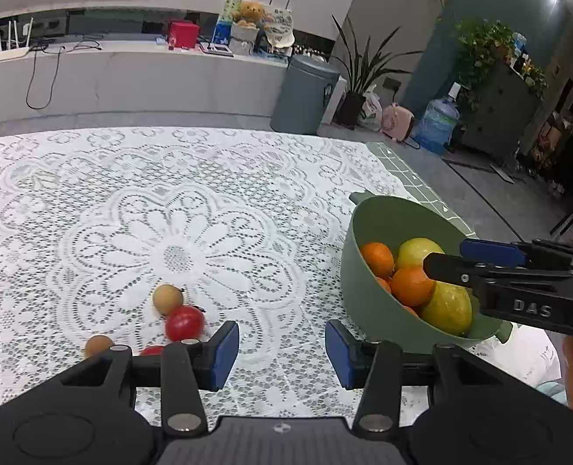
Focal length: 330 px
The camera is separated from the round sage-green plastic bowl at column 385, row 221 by 37.3 cm.
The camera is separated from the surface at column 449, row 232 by 37.7 cm.
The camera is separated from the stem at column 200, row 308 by 25.8 cm.
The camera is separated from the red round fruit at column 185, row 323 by 23.7 cm.
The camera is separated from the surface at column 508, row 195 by 236.7 cm.
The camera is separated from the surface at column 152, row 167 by 41.0 cm.
